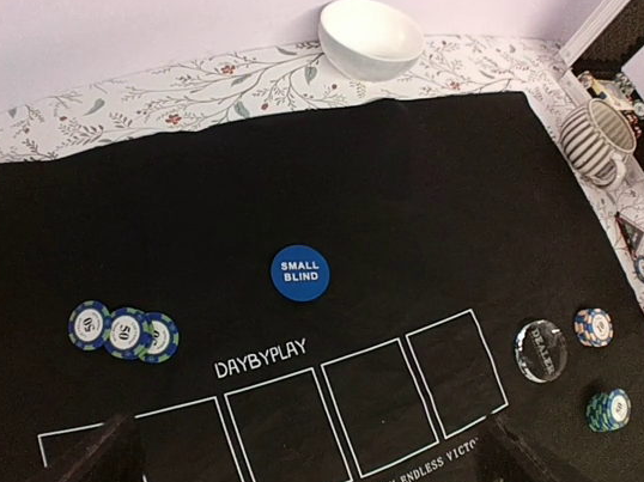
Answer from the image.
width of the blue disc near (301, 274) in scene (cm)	5
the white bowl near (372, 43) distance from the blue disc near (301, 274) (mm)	296
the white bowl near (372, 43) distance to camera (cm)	45
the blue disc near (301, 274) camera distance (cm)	33
